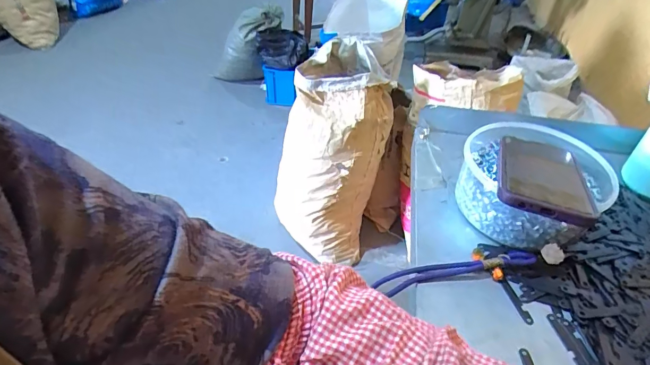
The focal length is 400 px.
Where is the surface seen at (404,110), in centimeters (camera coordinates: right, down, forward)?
(30.7, -27.8, 156.2)

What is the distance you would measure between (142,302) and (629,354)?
0.364 metres

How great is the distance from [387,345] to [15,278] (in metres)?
0.200

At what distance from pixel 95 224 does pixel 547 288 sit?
0.379m

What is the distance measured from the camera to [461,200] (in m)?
0.454

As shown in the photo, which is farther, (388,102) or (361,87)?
(388,102)

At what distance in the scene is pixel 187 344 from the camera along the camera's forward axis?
22.3 cm

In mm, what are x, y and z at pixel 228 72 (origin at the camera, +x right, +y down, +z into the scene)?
(-576, -655, 2415)

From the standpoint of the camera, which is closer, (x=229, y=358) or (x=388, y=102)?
(x=229, y=358)

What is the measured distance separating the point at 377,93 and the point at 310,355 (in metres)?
1.092

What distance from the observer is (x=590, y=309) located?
1.171 ft

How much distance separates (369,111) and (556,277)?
0.879 meters

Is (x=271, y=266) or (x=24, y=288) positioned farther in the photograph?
(x=271, y=266)

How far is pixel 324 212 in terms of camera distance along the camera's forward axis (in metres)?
1.324

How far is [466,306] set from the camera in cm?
37.1

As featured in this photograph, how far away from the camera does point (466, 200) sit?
0.446 meters

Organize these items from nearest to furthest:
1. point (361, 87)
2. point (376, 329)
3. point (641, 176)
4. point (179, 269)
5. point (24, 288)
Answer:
point (24, 288), point (179, 269), point (376, 329), point (641, 176), point (361, 87)

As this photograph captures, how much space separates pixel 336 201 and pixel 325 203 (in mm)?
38

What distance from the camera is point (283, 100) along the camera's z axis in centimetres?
224.5

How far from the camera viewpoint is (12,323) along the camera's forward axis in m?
0.158

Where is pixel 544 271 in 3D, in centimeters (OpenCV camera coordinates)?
(21.2, 8.7, 39.1)

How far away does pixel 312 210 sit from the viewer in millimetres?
1337

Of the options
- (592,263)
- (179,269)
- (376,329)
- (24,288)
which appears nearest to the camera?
(24,288)
